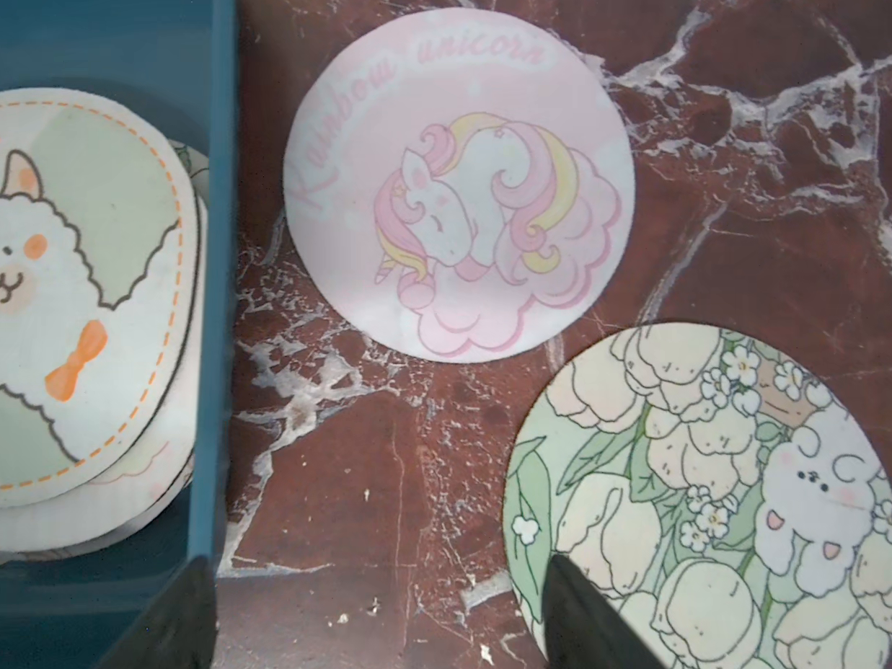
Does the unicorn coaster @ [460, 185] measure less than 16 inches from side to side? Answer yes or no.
yes

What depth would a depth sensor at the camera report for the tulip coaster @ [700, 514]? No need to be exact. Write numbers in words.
nine inches

